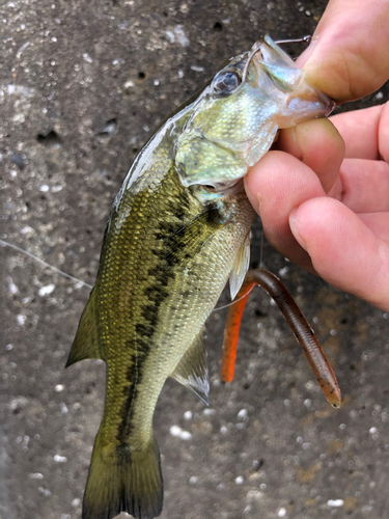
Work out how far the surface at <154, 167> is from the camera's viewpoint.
about 4.1 inches
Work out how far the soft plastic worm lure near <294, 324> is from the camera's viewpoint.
about 4.9 inches
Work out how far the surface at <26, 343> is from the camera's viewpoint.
about 6.4 inches
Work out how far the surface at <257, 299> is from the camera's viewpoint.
about 6.4 inches
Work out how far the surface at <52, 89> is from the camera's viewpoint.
about 6.0 inches
